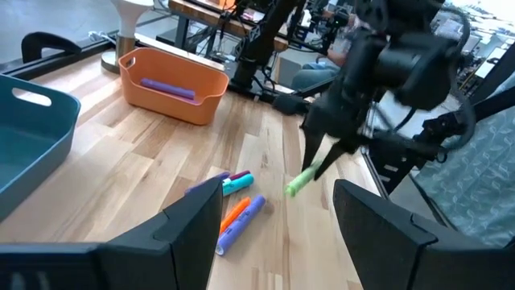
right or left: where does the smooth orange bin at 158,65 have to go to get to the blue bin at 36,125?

Left

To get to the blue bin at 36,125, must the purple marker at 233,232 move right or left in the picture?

Left

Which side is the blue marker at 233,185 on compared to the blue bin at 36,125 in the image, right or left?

Right

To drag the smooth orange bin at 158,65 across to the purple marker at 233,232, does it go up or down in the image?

Down

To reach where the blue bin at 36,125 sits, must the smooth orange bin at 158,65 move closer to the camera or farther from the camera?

Closer

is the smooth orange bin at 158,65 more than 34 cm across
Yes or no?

No

